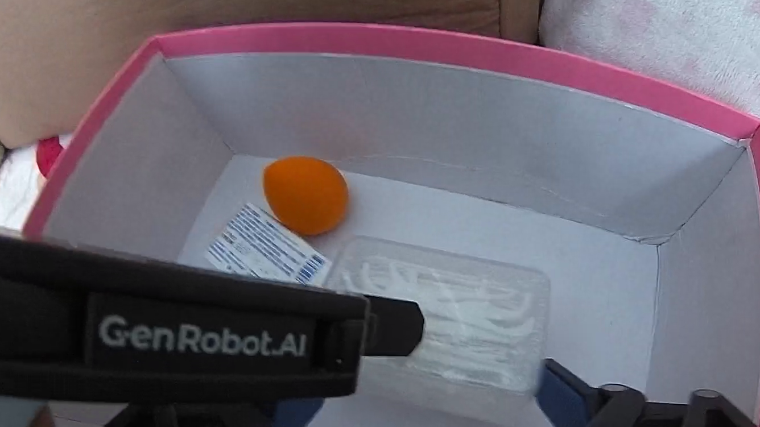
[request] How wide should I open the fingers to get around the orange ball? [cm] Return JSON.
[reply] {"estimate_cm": 4.3}
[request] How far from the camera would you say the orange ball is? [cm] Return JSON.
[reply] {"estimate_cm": 20.1}
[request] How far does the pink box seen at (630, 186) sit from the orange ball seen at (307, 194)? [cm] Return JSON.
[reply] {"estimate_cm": 15.3}
